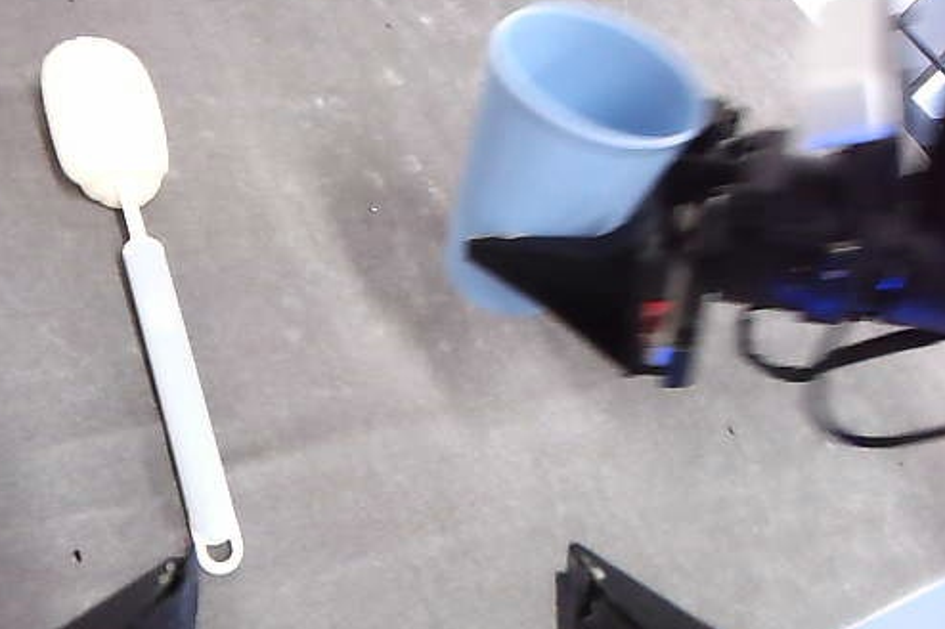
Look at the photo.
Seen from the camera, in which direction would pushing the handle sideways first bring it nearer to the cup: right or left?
right
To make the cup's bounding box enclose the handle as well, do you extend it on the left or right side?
left
